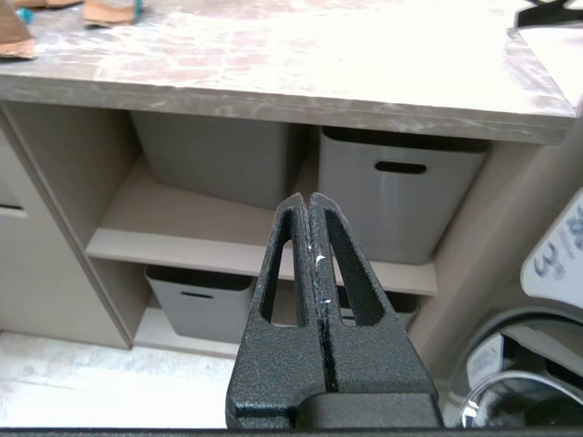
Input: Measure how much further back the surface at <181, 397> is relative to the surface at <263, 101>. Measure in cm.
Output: 58.8
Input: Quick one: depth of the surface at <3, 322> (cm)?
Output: 108.6
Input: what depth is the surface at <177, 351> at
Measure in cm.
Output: 113.1
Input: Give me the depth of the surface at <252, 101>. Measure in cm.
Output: 46.1
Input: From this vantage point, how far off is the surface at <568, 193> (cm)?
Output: 51.7
